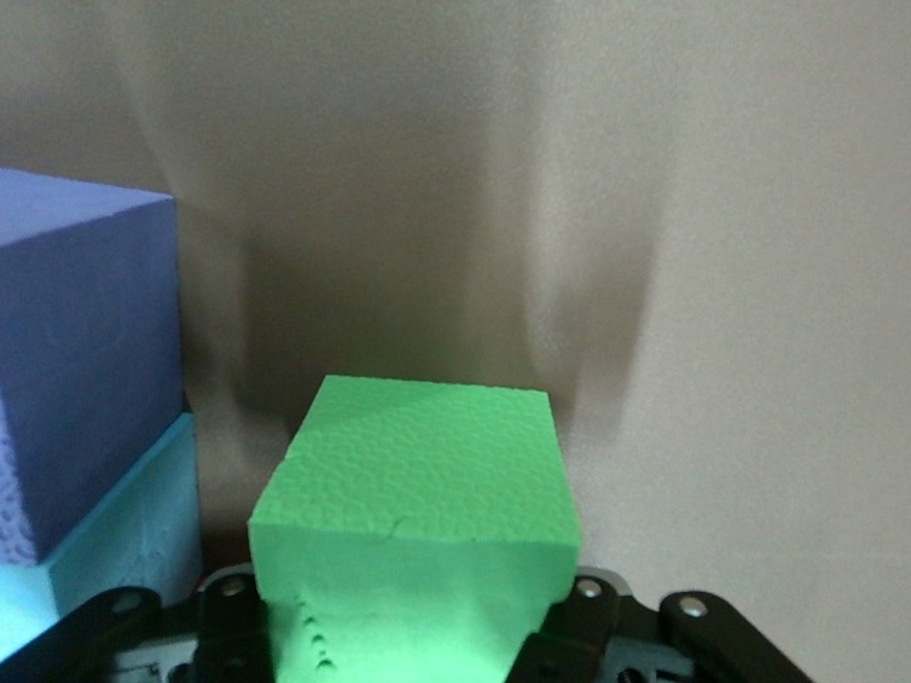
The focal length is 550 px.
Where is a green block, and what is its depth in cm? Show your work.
Location: (416, 534)
Endpoints: (249, 529), (578, 529)
Size in pixels = 578 − 249 = 329 px
Real size ≈ 5.9 cm
Depth = focal length × real size ÷ size in pixels = 550 × 5.9 ÷ 329 = 9.9 cm
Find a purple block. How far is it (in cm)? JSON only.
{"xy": [90, 327], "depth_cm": 10.7}
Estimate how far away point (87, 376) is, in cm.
10.8
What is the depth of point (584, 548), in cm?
17.3
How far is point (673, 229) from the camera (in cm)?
13.5
